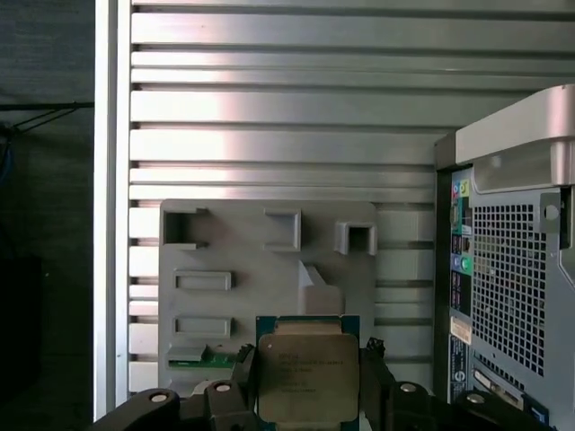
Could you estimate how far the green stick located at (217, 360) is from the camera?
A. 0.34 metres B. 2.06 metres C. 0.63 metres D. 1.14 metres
A

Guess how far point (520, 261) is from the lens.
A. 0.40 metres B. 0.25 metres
B

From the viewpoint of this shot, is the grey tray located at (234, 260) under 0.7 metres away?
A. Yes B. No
A

